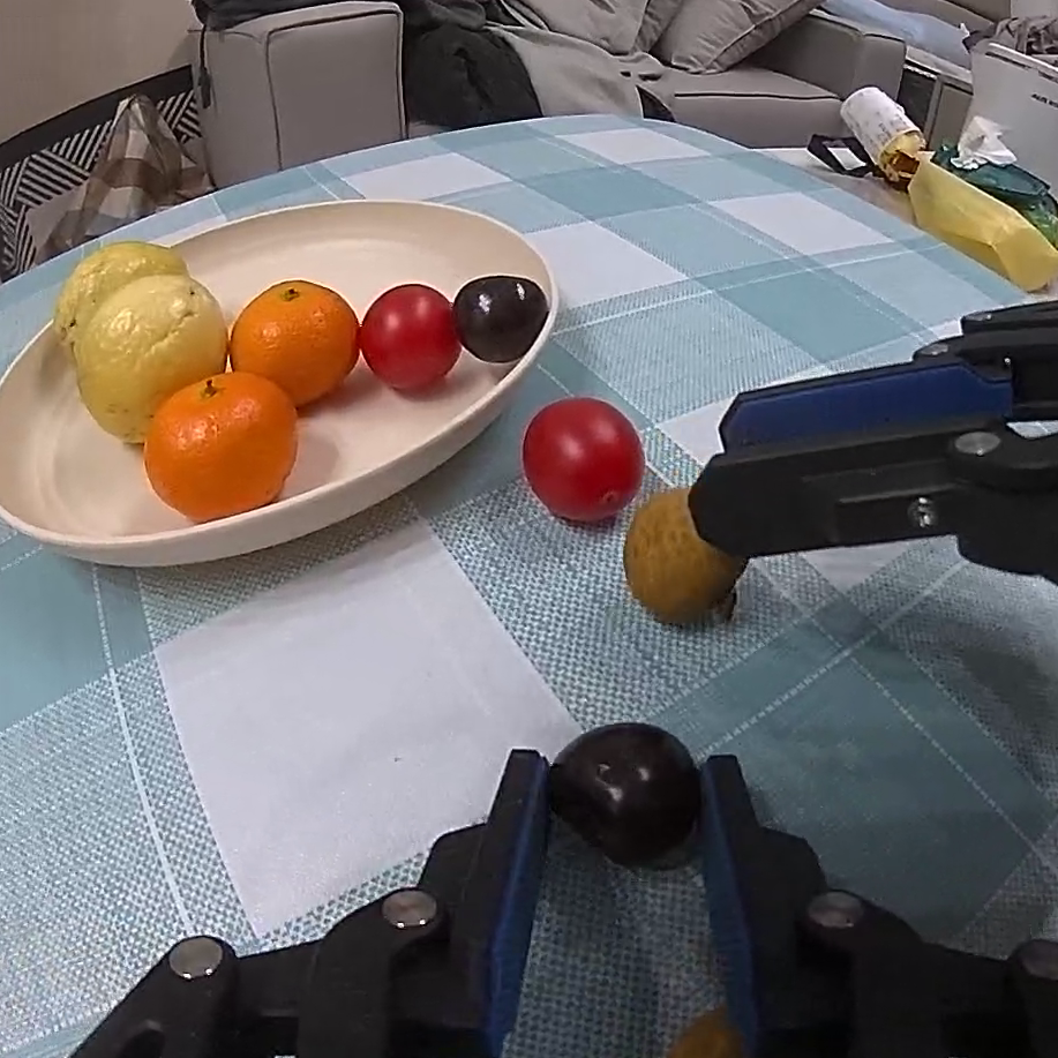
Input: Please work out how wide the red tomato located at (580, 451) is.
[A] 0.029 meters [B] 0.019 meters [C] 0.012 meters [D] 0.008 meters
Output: [A] 0.029 meters
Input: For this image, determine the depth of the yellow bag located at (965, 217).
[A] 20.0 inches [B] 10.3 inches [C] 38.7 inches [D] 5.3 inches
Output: [A] 20.0 inches
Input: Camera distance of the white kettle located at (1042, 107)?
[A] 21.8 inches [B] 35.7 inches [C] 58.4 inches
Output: [A] 21.8 inches
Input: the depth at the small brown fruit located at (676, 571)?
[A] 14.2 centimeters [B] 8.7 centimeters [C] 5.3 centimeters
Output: [A] 14.2 centimeters
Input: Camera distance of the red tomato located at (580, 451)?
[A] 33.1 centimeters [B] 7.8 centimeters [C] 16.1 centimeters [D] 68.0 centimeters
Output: [C] 16.1 centimeters
